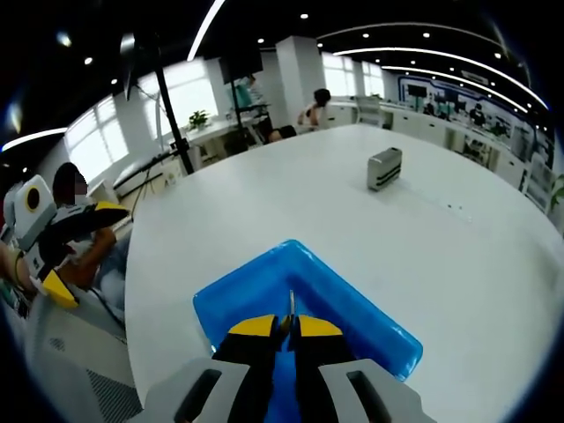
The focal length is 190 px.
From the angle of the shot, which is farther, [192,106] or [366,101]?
[192,106]

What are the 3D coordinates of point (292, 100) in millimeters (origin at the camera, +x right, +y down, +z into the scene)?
(166, -2650, 3284)

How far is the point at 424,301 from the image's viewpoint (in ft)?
0.51

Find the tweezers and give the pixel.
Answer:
(292, 304)

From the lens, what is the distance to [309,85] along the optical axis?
2.99 metres

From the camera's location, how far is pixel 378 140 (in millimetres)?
629

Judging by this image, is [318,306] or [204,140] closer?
[318,306]

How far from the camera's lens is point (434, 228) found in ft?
0.77

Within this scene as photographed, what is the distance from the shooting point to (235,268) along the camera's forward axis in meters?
0.24

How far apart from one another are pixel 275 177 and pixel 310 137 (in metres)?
0.41

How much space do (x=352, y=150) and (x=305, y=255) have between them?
19.76 inches

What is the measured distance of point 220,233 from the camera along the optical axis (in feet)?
1.00

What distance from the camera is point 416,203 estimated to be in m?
0.29

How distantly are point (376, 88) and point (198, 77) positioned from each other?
5.27 meters

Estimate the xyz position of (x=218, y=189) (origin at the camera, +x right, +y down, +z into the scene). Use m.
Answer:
(-0.166, -0.096, 0.449)

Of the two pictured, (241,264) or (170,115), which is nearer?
(241,264)

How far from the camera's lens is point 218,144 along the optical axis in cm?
239.9

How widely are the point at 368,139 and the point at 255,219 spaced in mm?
614
